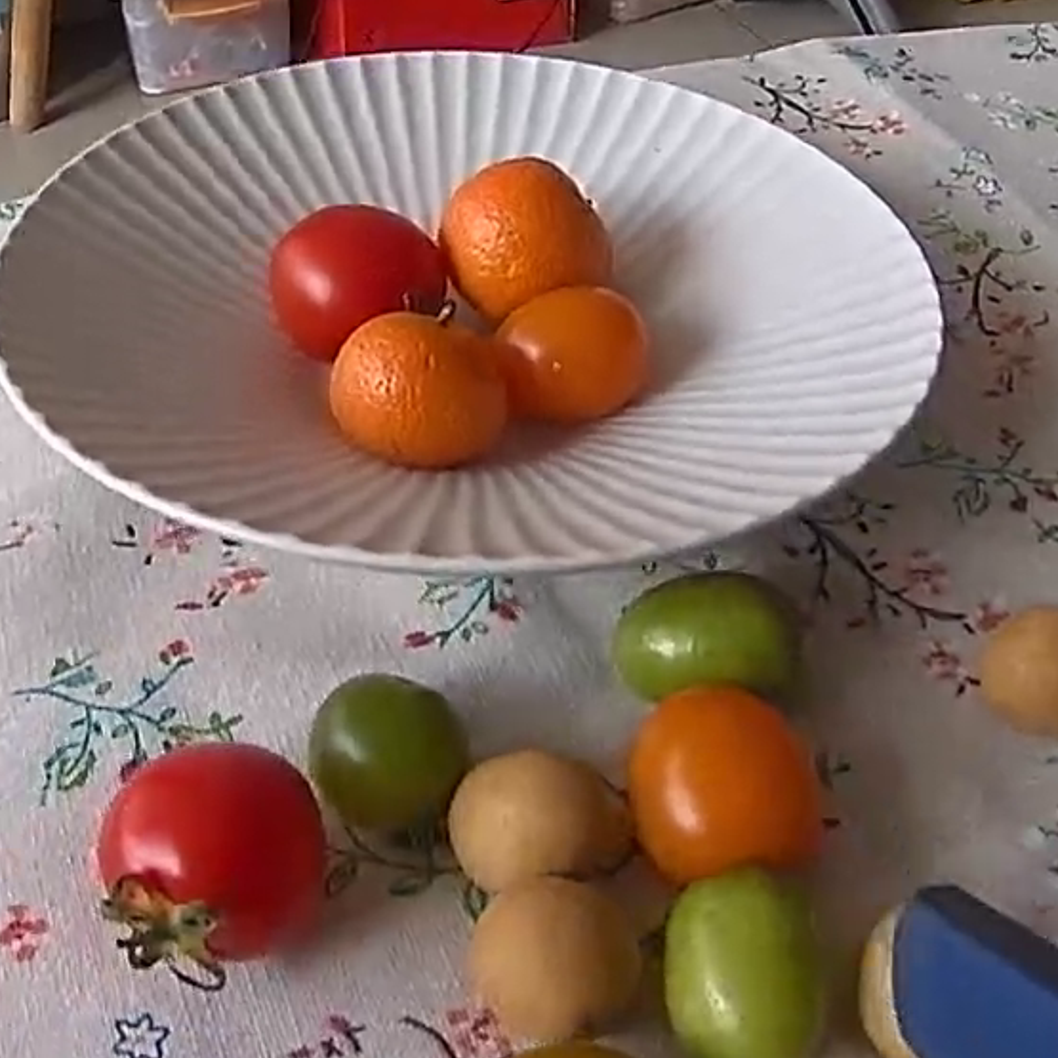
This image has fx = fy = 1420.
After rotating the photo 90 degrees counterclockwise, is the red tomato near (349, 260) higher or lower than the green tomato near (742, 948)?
lower

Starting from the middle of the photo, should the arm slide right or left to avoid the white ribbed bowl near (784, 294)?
left

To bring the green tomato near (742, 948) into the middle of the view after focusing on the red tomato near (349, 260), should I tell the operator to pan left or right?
right

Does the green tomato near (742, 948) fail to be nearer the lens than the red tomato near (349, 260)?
no

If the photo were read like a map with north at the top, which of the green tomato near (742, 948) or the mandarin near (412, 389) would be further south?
the green tomato

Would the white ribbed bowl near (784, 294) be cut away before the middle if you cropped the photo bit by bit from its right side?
yes

